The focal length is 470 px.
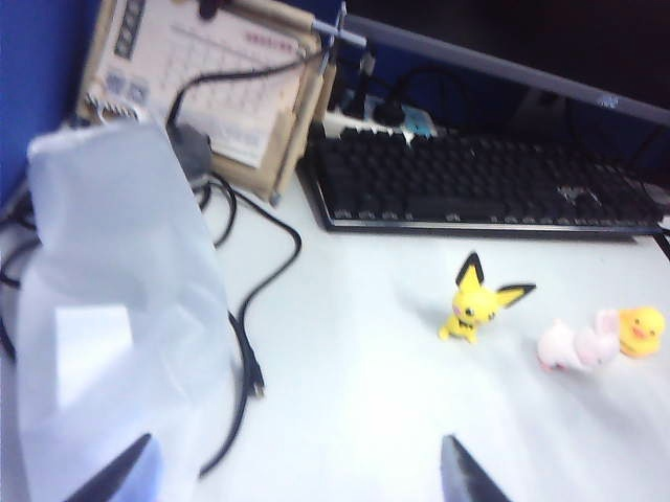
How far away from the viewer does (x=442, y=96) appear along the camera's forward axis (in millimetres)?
625

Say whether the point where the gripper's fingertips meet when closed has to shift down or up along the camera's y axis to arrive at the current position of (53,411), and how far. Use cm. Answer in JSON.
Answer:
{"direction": "down", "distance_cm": 3.4}

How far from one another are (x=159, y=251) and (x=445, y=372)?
21.5 centimetres

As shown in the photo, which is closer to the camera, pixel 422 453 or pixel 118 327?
pixel 118 327

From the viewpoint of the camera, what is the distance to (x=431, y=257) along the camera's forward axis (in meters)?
0.450

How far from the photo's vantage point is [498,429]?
1.067ft

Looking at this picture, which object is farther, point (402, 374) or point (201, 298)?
point (402, 374)

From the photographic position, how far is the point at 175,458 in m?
0.218

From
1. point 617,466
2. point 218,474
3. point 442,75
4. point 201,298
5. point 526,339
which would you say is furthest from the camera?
point 442,75

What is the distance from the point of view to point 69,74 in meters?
0.409

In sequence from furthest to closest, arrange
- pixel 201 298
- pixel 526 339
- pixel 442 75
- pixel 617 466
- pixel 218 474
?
pixel 442 75 > pixel 526 339 > pixel 617 466 > pixel 201 298 > pixel 218 474

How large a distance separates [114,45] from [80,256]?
0.228 meters

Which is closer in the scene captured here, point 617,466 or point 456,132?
point 617,466

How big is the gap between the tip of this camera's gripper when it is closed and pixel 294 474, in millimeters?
188

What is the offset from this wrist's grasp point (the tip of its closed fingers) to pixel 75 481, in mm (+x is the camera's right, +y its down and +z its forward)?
(-98, 54, 96)

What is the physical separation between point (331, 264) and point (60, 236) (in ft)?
0.653

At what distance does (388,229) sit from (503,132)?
0.294 metres

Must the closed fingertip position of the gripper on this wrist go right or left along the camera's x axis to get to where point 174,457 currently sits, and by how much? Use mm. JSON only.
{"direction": "left", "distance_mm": 68}

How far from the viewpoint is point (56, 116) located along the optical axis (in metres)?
0.401

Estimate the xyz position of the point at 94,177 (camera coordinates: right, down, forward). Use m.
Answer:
(-0.165, -0.050, 0.316)

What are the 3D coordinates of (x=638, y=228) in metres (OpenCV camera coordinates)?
(0.346, -0.028, 0.562)

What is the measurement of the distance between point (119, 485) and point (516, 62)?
0.511 metres

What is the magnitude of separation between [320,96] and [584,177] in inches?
13.64

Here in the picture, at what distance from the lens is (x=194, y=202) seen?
0.319 meters

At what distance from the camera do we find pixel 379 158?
484mm

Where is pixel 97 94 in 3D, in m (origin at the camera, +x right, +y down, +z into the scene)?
(-0.214, -0.138, 0.417)

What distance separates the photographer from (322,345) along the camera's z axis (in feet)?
1.095
